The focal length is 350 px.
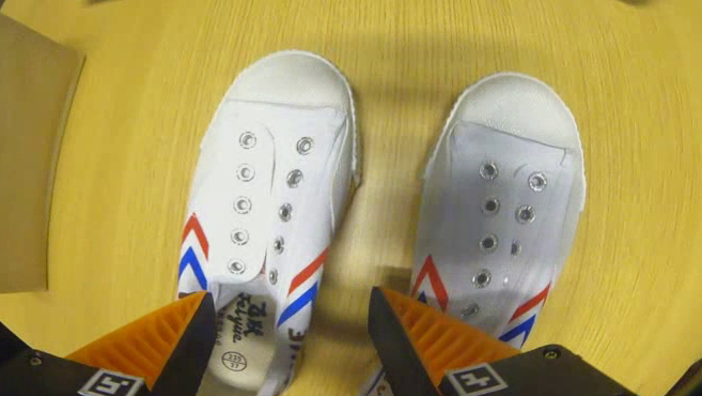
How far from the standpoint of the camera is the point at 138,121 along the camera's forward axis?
22.7 cm

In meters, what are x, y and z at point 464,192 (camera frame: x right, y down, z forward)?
(0.051, -0.002, 0.151)

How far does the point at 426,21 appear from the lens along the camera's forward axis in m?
0.20

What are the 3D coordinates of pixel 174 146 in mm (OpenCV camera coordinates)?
(-123, -40, 222)

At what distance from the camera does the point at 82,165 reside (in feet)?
0.76

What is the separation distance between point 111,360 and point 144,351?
1.2cm

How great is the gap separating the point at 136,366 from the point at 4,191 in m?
0.24

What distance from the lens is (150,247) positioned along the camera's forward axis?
0.722 feet

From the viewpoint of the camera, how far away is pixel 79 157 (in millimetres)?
233

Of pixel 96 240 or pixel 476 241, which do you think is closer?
pixel 476 241

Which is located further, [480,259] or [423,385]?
[480,259]

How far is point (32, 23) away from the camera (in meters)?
0.27

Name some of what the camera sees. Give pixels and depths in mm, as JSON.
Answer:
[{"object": "round wooden table", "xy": [409, 27], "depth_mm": 206}]

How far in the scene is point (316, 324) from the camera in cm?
20.4

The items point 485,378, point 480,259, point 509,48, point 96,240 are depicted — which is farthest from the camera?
point 96,240

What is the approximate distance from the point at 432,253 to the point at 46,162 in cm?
31.4

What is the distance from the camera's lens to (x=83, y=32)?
0.24m

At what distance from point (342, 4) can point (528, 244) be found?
0.692 ft
